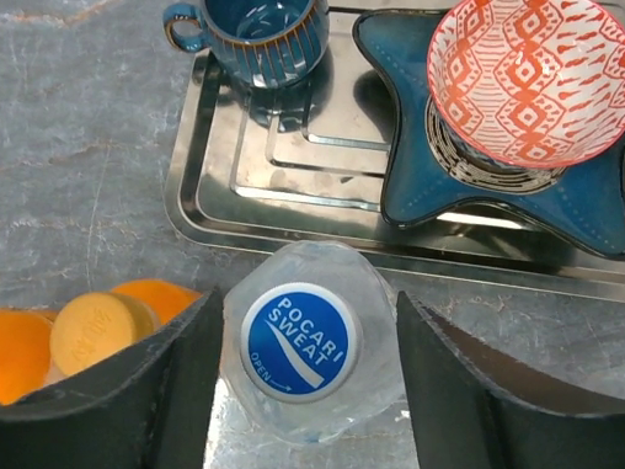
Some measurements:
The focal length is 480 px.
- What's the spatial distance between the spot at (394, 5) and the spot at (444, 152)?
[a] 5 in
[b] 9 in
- a
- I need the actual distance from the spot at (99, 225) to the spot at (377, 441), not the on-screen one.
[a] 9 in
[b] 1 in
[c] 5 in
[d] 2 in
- a
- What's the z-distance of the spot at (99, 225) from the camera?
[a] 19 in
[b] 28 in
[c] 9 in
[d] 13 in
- d
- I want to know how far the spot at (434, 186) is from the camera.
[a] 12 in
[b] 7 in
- a
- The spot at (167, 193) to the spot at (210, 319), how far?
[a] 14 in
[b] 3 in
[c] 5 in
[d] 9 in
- d
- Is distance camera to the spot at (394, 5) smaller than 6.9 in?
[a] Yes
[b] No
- b
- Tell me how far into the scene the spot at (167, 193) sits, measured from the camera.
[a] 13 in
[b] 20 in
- a
